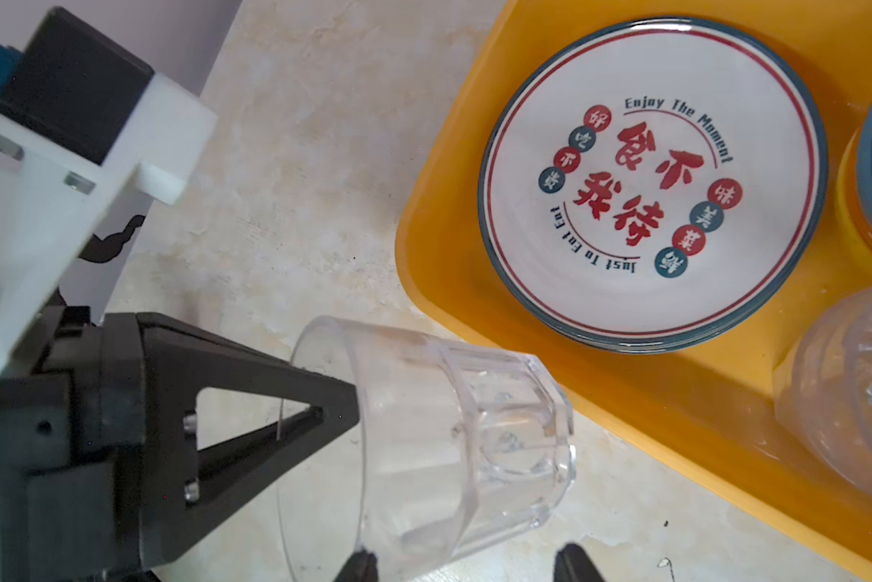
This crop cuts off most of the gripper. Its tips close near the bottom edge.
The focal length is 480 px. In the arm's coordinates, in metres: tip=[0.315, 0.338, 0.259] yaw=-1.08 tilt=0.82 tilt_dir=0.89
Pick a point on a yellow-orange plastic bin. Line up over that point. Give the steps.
Yellow-orange plastic bin: at (686, 403)
Spot straight below the gripper: (602, 481)
Offset right in the picture ≈ 0.054 m
Offset up in the picture ≈ 0.045 m
Picture right, in the arm's axes = (cos(yaw), sin(yaw)) = (cos(-1.08), sin(-1.08)) = (0.471, -0.882)
Picture up, in the arm's axes = (-sin(yaw), cos(yaw)) = (0.882, 0.471)
Move = offset right · picture right + offset up · picture up = 0.054 · (0.471, -0.882) + 0.045 · (0.882, 0.471) = (0.065, -0.026) m
Target = tip + move = (0.315, 0.338) + (0.065, -0.026) = (0.380, 0.312) m
Distance to move = √(0.065² + (-0.026)²) = 0.070 m
Lined up before the move (within 0.02 m)? 0.070 ≥ 0.02, so no
